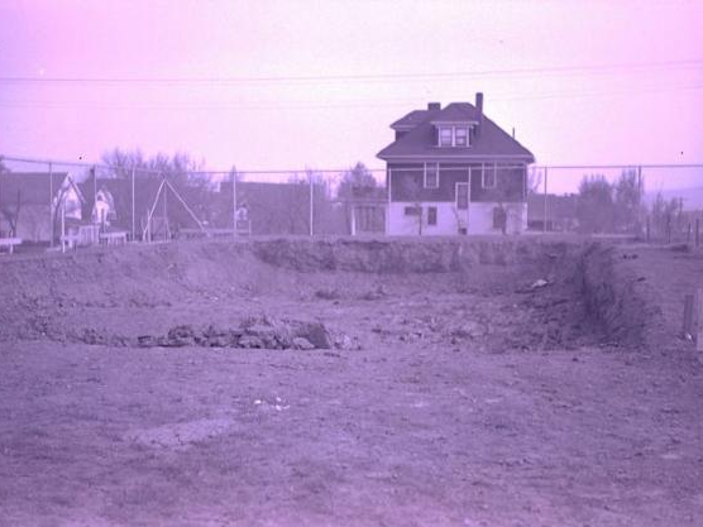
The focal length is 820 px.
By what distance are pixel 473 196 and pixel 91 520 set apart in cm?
3281

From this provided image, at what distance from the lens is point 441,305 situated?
2204cm

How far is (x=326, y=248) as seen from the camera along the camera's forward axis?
27887 mm

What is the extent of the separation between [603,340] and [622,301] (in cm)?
186

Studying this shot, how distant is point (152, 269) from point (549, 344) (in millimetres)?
11380

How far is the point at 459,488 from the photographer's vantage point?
5824mm

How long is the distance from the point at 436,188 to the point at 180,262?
1835 cm

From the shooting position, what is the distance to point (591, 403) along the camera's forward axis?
338 inches

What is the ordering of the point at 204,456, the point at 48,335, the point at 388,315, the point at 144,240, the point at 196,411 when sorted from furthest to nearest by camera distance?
the point at 144,240
the point at 388,315
the point at 48,335
the point at 196,411
the point at 204,456

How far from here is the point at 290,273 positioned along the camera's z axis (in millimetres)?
27163

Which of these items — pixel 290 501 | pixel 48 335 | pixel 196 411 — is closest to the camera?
pixel 290 501

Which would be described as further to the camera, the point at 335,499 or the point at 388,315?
the point at 388,315

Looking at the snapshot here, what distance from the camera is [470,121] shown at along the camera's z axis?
40.8m

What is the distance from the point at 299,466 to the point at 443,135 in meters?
36.0

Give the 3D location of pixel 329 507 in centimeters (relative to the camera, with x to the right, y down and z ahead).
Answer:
(-15, 162, 543)

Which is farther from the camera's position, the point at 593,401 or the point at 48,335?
the point at 48,335

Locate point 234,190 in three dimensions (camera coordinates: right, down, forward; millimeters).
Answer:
(-4235, -2656, 29653)

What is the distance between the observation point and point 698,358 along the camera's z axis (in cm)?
1053

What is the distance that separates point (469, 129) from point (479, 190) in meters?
5.21

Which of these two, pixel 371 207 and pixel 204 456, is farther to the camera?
pixel 371 207

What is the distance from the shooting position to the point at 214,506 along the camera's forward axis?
5.45 meters

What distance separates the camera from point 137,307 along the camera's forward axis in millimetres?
17994

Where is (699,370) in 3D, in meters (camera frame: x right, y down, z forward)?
(4.27, 1.32, 10.07)
